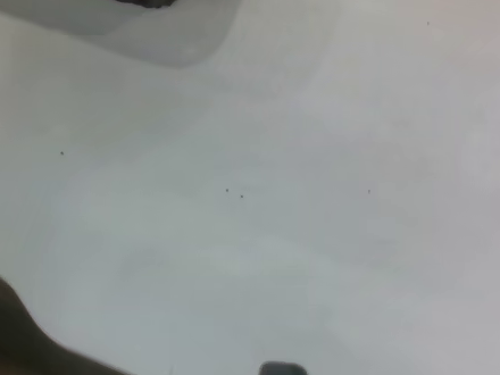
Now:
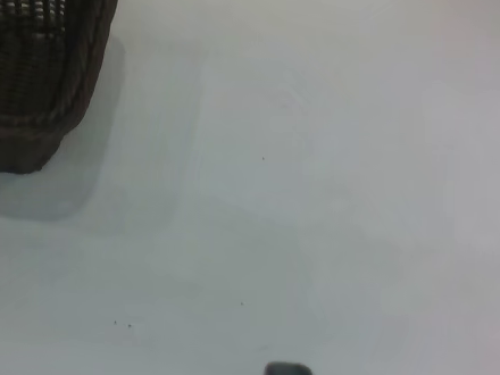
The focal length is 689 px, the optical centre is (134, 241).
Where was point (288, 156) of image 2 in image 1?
[459, 26]
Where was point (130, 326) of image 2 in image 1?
[239, 197]
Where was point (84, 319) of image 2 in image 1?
[193, 182]
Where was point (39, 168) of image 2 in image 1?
[169, 3]
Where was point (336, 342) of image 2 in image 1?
[465, 250]
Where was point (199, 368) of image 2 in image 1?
[306, 253]
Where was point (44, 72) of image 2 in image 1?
out of view
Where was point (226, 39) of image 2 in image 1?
out of view
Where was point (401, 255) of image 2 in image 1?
out of view
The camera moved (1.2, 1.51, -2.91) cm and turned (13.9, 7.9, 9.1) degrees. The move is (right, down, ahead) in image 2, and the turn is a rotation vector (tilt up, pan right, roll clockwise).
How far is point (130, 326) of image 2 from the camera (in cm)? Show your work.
Same point in image 1: (239, 197)
Lens distortion: small
Corrected for the turn = (239, 197) rotated by (-13.9, -7.9, -9.1) degrees = (149, 356)
Parallax in y = 356 - 326 = 30 px
Pixels from centre = 356 - 241 = 115 px
Depth = (focal length * move down - pixels from centre * move ahead) / parallax = (689 * 1.51 - 115 * (-2.91)) / 30 = (1040.39 - (-334.65)) / 30 = 1375.04 / 30 = 45.8 cm
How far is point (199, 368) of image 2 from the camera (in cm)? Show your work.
Same point in image 1: (306, 253)
Lens distortion: small
Corrected for the turn = (306, 253) rotated by (-13.9, -7.9, -9.1) degrees = (224, 401)
Parallax in y = 401 - 368 = 33 px
Pixels from centre = 401 - 241 = 160 px
Depth = (focal length * move down - pixels from centre * move ahead) / parallax = (689 * 1.51 - 160 * (-2.91)) / 33 = (1040.39 - (-465.6)) / 33 = 1505.99 / 33 = 45.6 cm
